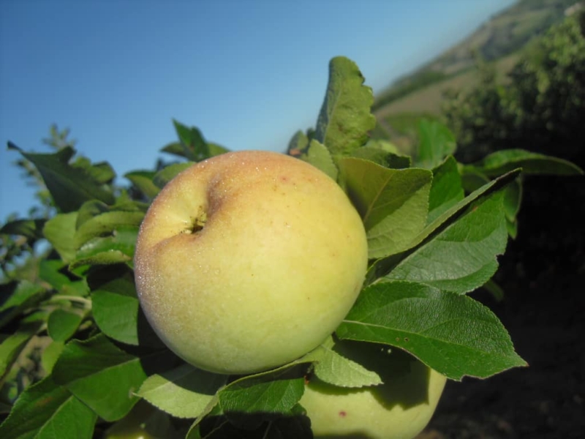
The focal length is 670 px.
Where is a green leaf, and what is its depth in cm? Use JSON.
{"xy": [433, 328], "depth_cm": 22.2}
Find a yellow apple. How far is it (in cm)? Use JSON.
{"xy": [248, 260], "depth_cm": 21.4}
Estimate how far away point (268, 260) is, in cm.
21.5
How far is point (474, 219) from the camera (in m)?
0.249
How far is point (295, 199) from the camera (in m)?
0.227
